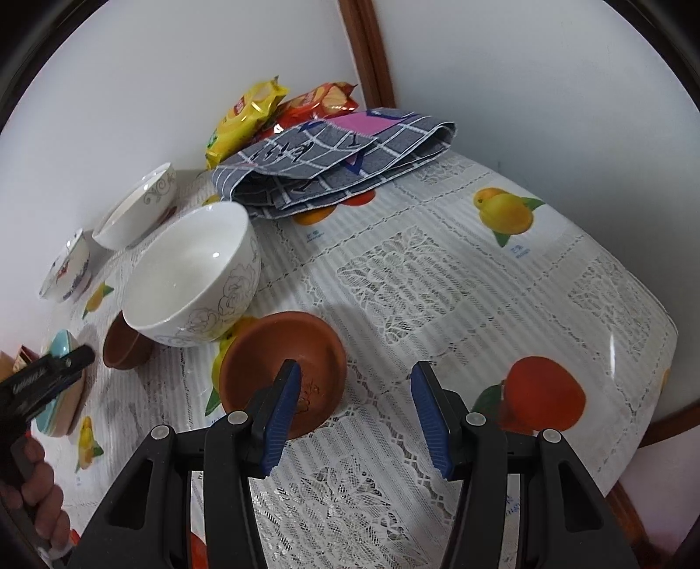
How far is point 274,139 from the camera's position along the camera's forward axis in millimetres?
300

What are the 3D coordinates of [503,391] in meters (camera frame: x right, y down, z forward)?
(0.081, 0.051, 0.125)

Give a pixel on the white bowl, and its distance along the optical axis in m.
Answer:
[192,272], 0.210 m

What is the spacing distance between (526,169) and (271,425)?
17.10 inches

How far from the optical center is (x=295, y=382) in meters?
0.105

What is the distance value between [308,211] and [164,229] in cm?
25.5

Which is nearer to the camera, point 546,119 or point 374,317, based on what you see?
point 374,317

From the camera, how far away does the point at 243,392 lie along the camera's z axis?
0.133 meters

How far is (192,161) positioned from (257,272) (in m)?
0.454

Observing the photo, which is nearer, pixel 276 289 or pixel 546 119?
pixel 276 289

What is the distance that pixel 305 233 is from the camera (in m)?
0.235

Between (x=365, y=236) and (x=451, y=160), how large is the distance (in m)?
0.152

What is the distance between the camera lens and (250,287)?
17.1 centimetres

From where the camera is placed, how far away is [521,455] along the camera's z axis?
60mm

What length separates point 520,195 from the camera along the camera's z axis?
210 millimetres

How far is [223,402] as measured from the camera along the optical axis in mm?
121

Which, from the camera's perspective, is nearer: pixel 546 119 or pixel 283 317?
pixel 283 317

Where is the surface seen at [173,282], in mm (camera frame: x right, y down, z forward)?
(-163, -14, 201)
